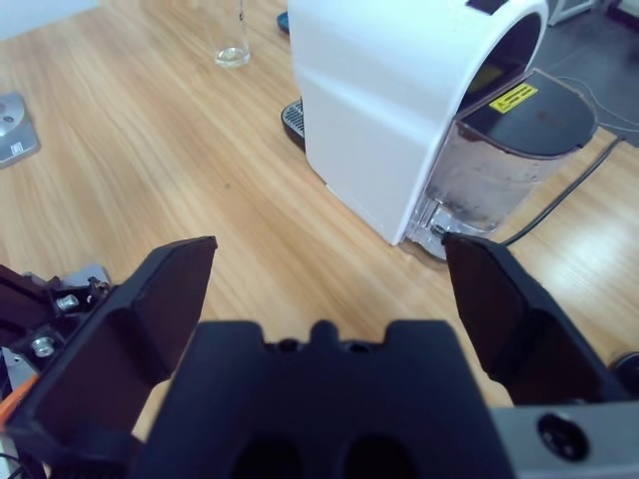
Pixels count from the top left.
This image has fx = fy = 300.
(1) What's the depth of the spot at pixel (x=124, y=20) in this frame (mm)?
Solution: 629 millimeters
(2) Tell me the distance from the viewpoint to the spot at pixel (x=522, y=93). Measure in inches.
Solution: 8.4 inches
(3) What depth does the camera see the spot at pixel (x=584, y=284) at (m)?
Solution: 0.321 meters
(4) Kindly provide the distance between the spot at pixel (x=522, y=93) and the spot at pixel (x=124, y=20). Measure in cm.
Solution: 81.9 centimeters
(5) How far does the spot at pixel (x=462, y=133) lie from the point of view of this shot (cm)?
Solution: 20.0 centimeters
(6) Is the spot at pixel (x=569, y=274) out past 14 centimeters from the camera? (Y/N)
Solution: Y
